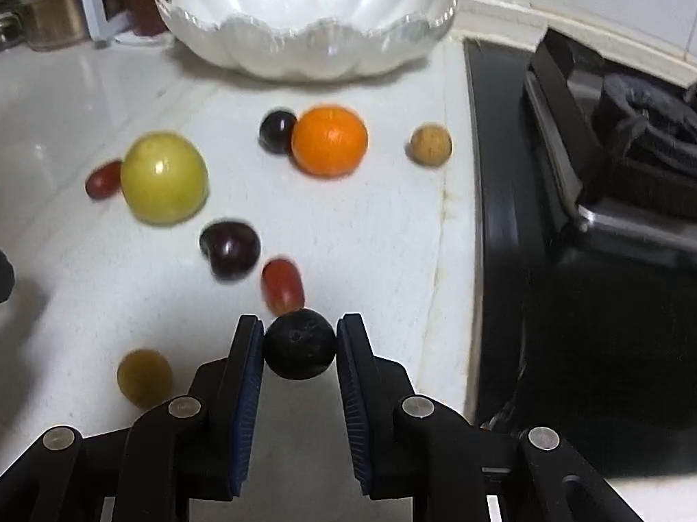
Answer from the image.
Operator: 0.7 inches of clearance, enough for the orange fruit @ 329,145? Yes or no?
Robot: No
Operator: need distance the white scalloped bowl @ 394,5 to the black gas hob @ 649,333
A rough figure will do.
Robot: 16 inches
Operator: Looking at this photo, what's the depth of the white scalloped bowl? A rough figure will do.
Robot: 17 inches
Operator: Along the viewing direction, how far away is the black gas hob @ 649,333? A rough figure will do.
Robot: 6 inches
